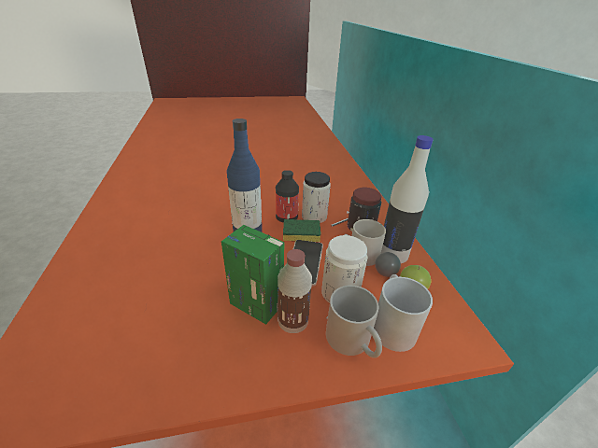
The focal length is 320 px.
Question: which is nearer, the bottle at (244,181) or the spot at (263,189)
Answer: the bottle at (244,181)

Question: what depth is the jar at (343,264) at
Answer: 585 mm

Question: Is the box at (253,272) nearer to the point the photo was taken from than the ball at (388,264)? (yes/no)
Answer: yes

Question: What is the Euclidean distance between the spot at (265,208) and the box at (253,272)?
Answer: 420 mm

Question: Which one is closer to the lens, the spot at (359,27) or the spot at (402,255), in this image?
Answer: the spot at (402,255)

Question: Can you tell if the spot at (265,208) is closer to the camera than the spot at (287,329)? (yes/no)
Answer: no

